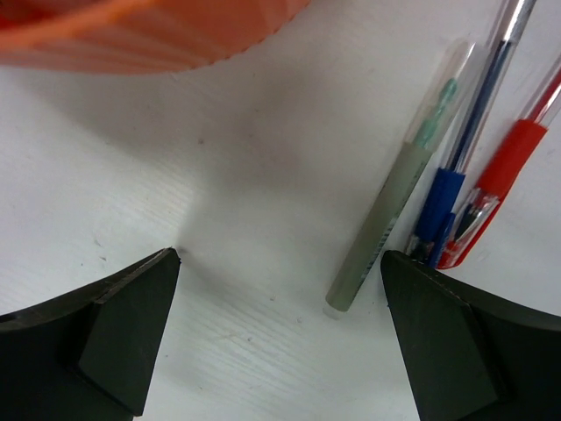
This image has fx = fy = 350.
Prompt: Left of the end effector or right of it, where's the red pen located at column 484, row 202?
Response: I'm going with right.

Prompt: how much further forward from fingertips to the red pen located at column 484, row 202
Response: Estimated 1.1 cm.

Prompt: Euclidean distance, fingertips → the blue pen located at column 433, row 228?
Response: roughly 6.5 cm

